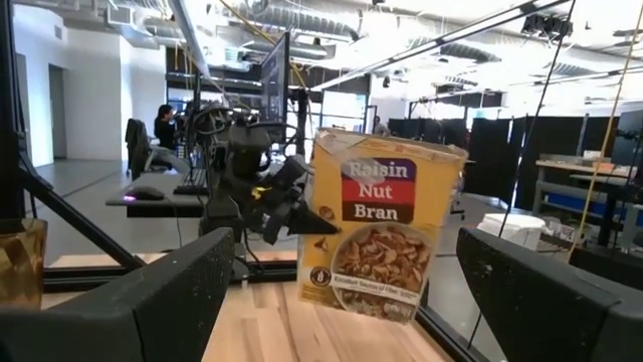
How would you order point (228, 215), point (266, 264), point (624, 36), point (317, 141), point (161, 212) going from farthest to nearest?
point (624, 36) → point (161, 212) → point (266, 264) → point (228, 215) → point (317, 141)

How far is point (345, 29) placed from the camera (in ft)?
14.563

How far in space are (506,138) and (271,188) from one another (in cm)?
558.7

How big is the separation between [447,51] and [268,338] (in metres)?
5.232

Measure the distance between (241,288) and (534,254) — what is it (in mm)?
675

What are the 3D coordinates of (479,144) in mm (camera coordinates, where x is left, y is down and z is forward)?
(-2604, -623, 5214)

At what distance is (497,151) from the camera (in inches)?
202.52

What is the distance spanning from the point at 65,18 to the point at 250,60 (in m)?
2.942

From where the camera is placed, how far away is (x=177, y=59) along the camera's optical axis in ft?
16.902

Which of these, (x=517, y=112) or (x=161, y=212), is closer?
(x=161, y=212)

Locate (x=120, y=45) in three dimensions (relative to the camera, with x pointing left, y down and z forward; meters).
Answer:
(3.171, -2.185, 5.115)

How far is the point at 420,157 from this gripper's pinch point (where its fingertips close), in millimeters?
385

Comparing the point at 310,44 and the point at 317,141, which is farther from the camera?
the point at 310,44

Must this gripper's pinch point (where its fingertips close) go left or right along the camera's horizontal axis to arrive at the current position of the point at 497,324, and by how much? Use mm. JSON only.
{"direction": "right", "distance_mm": 38}

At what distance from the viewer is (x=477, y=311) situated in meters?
2.326

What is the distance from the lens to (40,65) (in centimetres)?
470.4

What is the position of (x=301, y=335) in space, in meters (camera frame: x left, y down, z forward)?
(0.029, 0.258, 0.546)

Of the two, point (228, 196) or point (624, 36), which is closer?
point (228, 196)

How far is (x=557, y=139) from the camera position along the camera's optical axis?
14.820 feet

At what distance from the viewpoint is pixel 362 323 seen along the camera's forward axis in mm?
593

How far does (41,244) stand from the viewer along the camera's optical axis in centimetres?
52.3

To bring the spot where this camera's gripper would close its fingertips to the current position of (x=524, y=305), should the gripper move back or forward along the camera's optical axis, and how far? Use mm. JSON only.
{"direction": "back", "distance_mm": 31}

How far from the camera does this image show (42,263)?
53.4 centimetres

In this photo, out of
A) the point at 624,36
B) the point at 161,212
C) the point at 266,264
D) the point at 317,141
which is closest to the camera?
the point at 317,141

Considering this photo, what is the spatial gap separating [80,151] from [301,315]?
19.883ft

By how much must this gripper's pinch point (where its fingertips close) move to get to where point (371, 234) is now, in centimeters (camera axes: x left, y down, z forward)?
(-7.1, 6.2, 39.6)
